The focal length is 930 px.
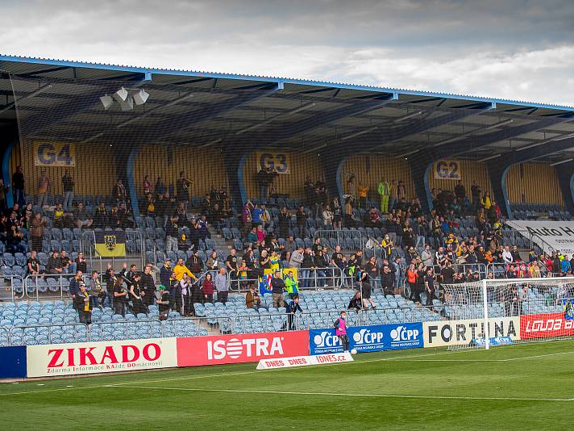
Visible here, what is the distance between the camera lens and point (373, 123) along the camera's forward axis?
3613 cm

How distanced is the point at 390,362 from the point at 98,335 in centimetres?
756

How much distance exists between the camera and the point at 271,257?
102 feet

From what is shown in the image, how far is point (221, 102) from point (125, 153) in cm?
396

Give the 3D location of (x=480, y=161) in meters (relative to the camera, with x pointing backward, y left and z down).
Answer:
(-43.49, -9.07, -2.55)

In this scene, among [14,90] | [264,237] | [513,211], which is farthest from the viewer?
[513,211]

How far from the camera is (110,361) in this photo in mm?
22801

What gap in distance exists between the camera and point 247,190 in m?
35.1

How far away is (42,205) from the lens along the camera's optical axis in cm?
2865

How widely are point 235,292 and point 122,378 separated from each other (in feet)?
29.6

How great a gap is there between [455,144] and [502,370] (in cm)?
2204

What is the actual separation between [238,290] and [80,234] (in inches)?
215

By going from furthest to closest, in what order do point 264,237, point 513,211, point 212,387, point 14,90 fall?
point 513,211
point 264,237
point 14,90
point 212,387

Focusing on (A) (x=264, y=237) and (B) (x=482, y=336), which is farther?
(A) (x=264, y=237)

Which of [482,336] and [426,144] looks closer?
[482,336]

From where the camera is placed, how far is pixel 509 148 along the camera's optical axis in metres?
42.9

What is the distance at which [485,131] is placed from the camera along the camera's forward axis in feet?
129

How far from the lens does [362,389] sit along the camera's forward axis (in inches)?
647

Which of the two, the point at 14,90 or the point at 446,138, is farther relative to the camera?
the point at 446,138

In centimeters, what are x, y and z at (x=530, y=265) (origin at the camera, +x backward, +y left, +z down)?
(-3684, -966, 200)

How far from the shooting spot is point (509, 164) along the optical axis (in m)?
44.2

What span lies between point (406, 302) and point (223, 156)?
8.69 m

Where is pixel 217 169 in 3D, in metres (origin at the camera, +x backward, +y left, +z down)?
(-34.12, 2.56, -1.67)
